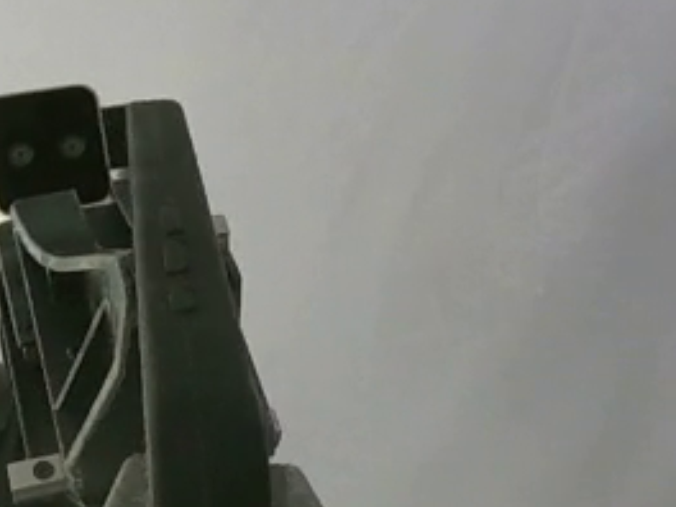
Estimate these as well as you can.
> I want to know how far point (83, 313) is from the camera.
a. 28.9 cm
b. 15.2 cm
a
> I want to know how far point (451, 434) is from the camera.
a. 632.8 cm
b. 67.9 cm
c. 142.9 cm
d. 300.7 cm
b
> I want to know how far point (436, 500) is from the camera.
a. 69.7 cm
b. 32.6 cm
a
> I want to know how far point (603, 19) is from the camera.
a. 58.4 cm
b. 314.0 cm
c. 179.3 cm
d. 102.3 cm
a
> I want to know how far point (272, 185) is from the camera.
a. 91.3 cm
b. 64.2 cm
b
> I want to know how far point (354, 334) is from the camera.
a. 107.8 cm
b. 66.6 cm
b
